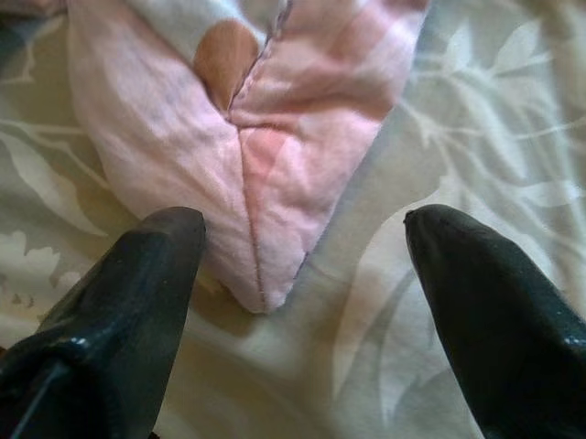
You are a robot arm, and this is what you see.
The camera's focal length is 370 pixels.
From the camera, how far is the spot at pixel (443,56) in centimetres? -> 13.0
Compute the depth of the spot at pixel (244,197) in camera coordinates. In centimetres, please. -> 10.2
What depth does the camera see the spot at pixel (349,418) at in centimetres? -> 10.9
